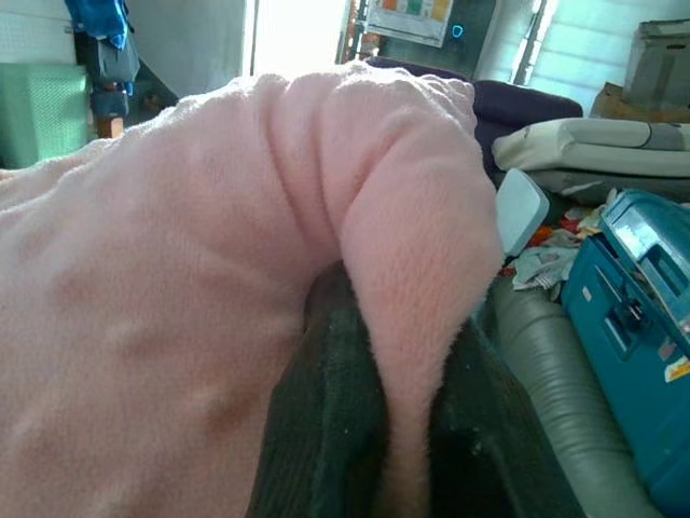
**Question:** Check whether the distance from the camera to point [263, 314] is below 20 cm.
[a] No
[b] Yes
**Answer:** b

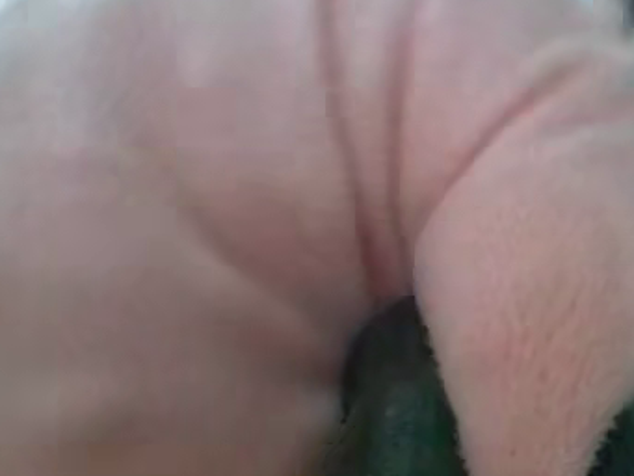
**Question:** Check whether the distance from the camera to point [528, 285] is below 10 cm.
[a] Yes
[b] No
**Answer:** a

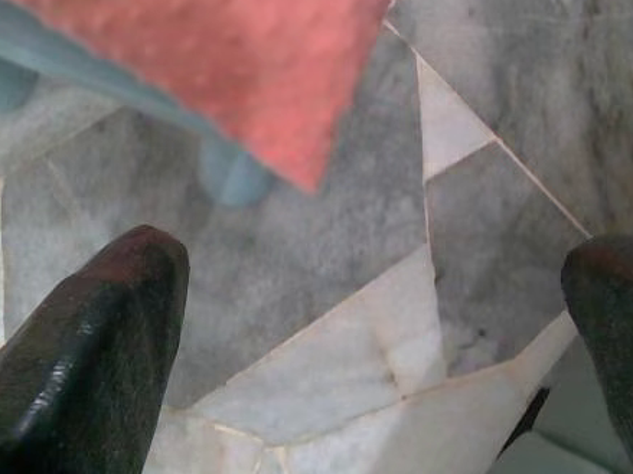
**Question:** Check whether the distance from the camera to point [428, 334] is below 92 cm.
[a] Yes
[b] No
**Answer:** a

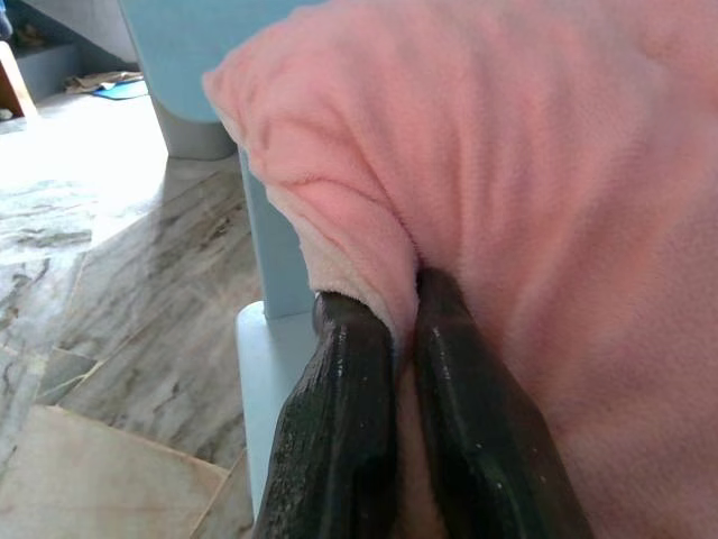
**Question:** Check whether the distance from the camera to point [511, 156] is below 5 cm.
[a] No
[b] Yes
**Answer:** a

